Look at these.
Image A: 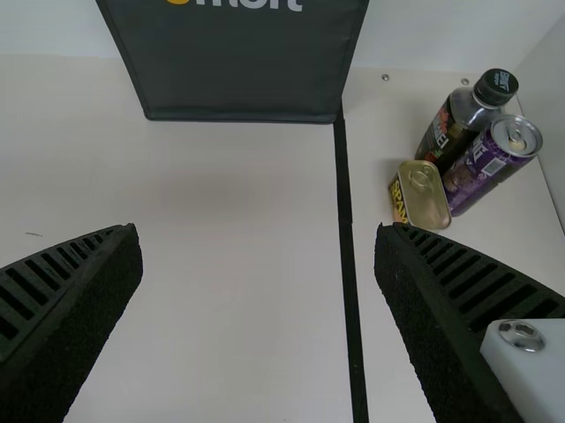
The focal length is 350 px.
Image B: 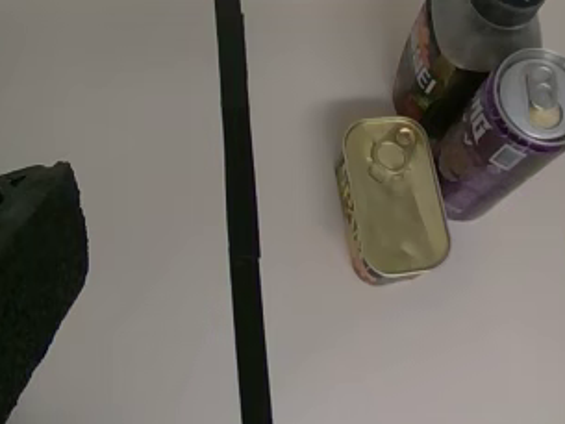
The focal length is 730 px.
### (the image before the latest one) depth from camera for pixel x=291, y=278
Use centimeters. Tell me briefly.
Looks like 43.5 cm.

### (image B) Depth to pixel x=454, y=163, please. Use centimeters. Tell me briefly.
Looks like 42.6 cm.

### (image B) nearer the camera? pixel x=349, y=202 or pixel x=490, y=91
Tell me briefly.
Going with pixel x=490, y=91.

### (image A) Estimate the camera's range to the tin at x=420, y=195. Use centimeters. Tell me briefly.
About 44.2 cm.

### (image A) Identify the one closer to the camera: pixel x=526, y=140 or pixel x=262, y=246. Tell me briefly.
Pixel x=526, y=140 is closer.

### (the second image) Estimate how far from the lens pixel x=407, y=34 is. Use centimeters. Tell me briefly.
I'd estimate 52.8 cm.

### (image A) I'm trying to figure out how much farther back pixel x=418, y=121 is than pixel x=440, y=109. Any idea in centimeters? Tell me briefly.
Around 11.4 cm deeper.

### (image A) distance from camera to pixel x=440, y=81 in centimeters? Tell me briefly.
58.9 cm from the camera.

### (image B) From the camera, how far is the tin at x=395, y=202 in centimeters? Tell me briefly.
I'd estimate 44.5 cm.

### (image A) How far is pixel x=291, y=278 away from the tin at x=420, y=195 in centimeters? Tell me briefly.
That's roughly 19.6 cm.

